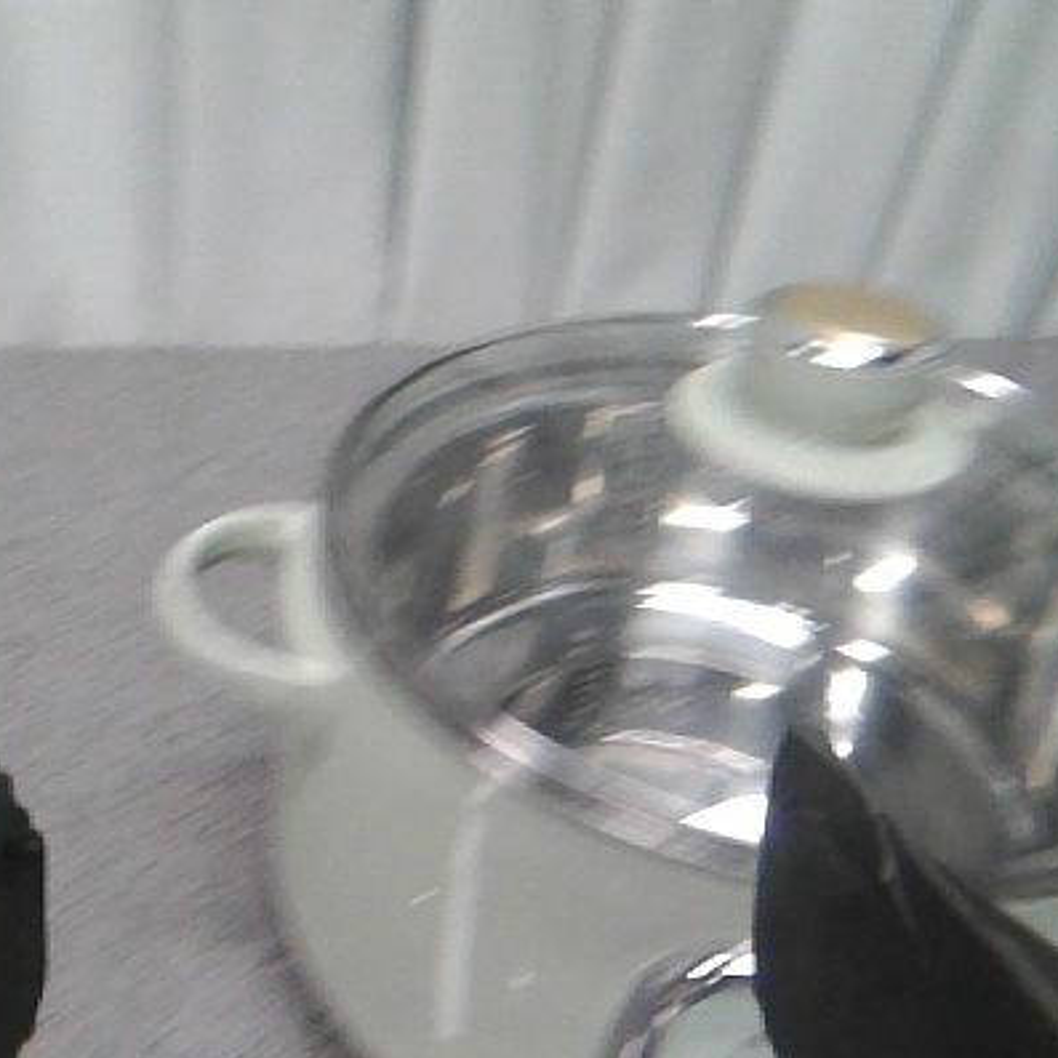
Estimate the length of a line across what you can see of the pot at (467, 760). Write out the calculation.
Real size ≈ 26.6 cm
Opposite edges: (334, 1019), (1048, 431)
Apparent size = √((1048 - 334)² + (1019 - 431)²) = 925 px
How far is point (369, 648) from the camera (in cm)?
28.6
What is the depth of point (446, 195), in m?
0.670
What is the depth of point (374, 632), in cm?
28.7
